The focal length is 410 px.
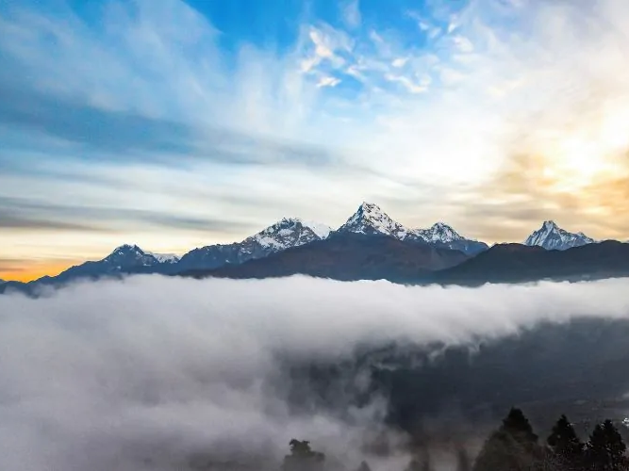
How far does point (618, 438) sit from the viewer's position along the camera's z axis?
220 feet

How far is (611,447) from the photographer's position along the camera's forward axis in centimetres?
6622

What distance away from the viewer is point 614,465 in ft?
217

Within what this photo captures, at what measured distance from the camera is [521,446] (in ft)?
247

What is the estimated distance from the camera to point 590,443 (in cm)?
7024

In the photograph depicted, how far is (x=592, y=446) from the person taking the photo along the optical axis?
6864 cm

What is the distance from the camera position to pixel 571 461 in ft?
227

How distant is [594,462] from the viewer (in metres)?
67.6
